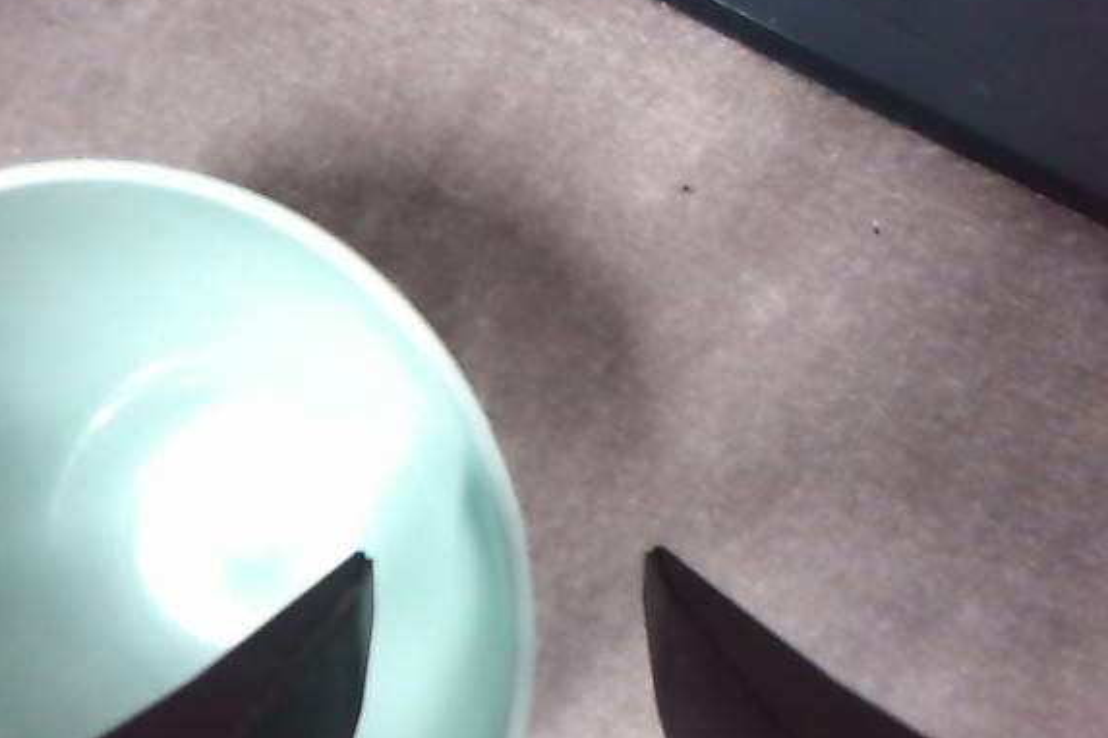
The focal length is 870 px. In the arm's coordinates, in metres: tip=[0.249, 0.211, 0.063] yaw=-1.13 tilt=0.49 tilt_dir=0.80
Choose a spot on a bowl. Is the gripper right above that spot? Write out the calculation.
Bowl: pixel (161, 489)
Going straight down, the gripper lands at: (511, 579)
Error right in the picture ≈ -0.072 m
Error up in the picture ≈ 0.010 m
Picture right, in the arm's axes = (cos(yaw), sin(yaw)) = (cos(-1.13), sin(-1.13)) = (0.427, -0.904)
Picture up, in the arm's axes = (-sin(yaw), cos(yaw)) = (0.904, 0.427)
Move = error right × picture right + error up × picture up = -0.072 × (0.427, -0.904) + 0.010 × (0.904, 0.427) = (-0.022, 0.069) m
New position = tip + move = (0.249, 0.211) + (-0.022, 0.069) = (0.227, 0.280) m
Length of the move = √((-0.022)² + 0.069²) = 0.072 m
Lined up (within 0.02 m)? 0.072 ≥ 0.02, so no
